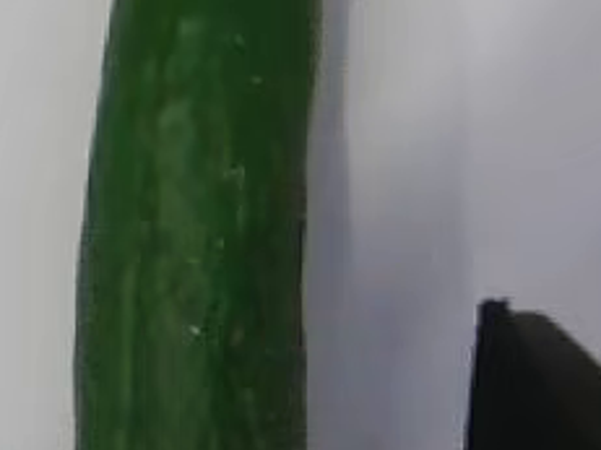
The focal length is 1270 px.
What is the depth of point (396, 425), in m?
0.29
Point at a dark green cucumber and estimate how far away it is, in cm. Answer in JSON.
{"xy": [191, 245], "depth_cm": 22.3}
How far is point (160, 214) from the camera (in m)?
0.22
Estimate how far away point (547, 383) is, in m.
0.10
